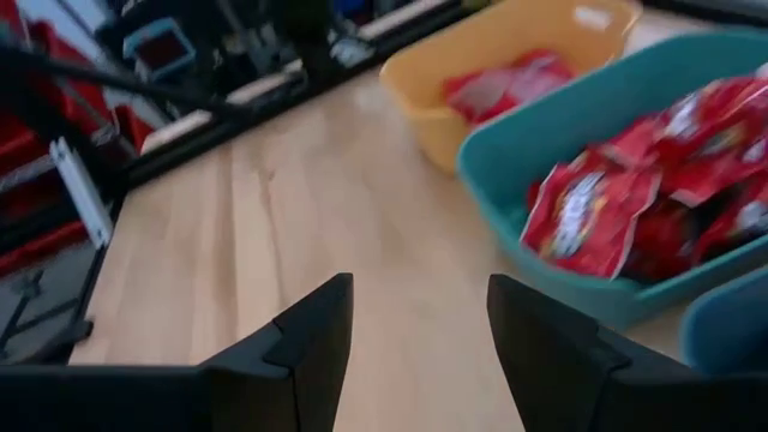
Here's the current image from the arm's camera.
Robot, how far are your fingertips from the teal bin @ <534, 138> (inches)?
Approximately 8.5 in.
